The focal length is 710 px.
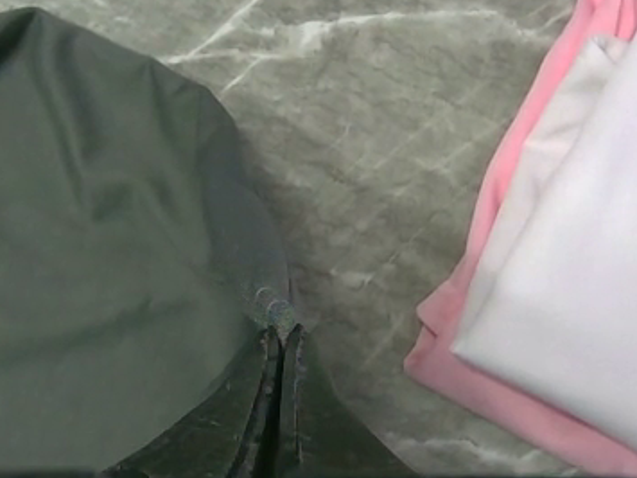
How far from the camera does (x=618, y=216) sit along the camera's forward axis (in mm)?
252

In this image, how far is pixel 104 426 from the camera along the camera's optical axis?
288mm

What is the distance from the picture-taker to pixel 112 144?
290 mm

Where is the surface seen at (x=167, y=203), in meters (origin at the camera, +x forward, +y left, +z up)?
(0.288, 0.062, 0.014)

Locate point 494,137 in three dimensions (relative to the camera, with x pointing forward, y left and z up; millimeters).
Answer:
(302, -75, 43)

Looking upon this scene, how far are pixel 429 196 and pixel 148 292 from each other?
124mm

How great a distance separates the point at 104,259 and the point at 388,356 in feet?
0.41

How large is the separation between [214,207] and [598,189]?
5.55 inches

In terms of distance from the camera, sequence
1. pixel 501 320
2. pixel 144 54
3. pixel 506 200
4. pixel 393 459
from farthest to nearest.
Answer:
pixel 144 54
pixel 506 200
pixel 501 320
pixel 393 459

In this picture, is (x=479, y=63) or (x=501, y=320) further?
(x=479, y=63)

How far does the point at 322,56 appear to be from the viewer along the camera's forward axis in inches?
11.81

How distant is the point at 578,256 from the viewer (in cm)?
24.9

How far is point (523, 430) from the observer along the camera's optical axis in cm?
28.0

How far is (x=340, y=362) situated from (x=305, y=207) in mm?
66

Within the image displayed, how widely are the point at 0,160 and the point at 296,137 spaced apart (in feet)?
0.40

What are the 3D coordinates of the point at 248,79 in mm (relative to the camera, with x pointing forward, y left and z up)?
(298, 29, 66)

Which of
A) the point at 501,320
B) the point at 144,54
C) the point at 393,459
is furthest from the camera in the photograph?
the point at 144,54

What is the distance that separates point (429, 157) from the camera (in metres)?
0.30

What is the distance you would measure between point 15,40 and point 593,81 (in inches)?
9.08

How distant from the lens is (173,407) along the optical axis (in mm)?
290

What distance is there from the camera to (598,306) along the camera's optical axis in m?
0.25

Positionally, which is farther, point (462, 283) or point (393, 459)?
point (462, 283)

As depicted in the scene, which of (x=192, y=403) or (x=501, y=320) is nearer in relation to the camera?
(x=501, y=320)
